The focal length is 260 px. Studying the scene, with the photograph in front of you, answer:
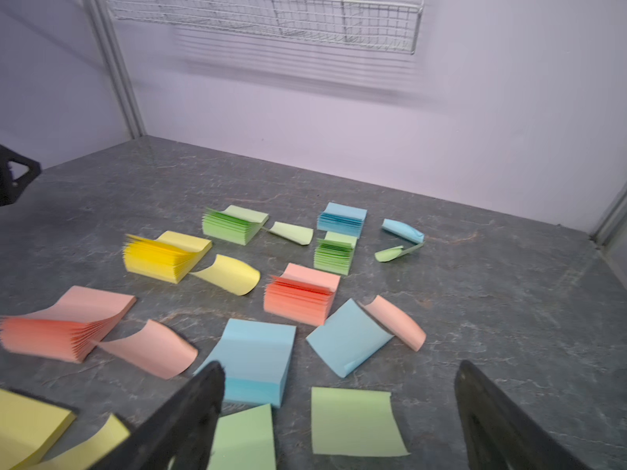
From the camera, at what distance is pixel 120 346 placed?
30.1 cm

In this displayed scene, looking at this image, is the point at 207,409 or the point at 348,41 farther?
the point at 348,41

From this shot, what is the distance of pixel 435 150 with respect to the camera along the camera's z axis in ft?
1.745

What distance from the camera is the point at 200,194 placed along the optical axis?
0.563 metres

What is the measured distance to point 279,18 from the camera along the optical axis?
49.5 cm

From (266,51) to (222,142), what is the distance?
247mm

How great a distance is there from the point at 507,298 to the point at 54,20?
3.321 feet

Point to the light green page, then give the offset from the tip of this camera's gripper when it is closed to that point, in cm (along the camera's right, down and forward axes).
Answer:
[356,421], offset (3.1, 11.0, 14.6)

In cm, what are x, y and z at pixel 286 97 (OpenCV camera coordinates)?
(-5.8, -29.4, 60.3)

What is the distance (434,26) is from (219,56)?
1.530 feet

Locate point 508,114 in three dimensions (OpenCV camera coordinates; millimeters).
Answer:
(364, -210, 455)

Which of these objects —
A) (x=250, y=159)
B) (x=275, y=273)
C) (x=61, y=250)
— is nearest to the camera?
(x=275, y=273)

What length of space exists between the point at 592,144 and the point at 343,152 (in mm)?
468

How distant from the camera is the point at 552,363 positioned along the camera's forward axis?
28.8 centimetres

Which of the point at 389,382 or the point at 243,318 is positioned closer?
the point at 389,382

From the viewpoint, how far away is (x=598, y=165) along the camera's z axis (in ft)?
1.429

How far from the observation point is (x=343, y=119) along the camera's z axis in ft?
1.894

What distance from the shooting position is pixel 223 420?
0.239 m
